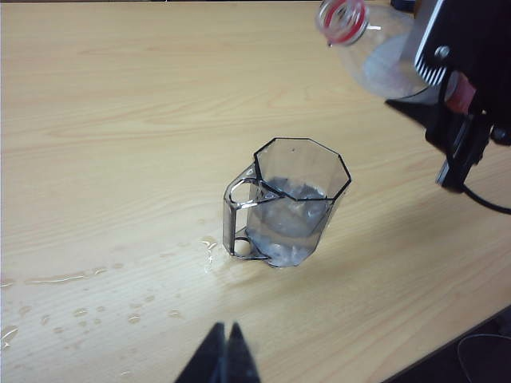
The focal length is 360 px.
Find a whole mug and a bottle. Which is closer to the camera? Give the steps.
Whole mug: pixel (297, 177), depth ≈ 34.6 cm
Bottle: pixel (368, 35), depth ≈ 25.7 cm
Comparison: 25.7 < 34.6
Closer: bottle
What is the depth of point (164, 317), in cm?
30.0
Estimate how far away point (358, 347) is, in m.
0.31
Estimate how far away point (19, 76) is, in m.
0.52
